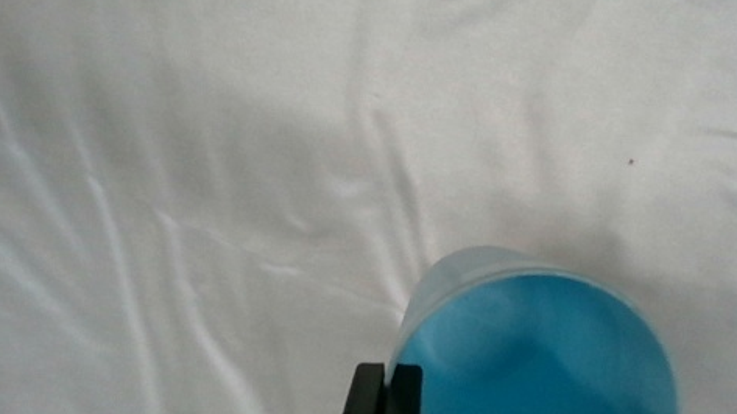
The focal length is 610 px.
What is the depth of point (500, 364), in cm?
23.1
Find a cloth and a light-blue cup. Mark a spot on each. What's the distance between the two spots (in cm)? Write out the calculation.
Cloth: pixel (259, 61), depth ≈ 36.0 cm
Light-blue cup: pixel (536, 360), depth ≈ 22.7 cm
Gap across the image ≈ 19.9 cm
Depth gap = 36.0 - 22.7 = 13.3 cm
Straight-line distance = sqrt(gap across the image^2 + depth gap^2) = sqrt(19.9^2 + 13.3^2) = 23.9 cm
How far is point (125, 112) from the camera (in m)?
0.37
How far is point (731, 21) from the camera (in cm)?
34.6
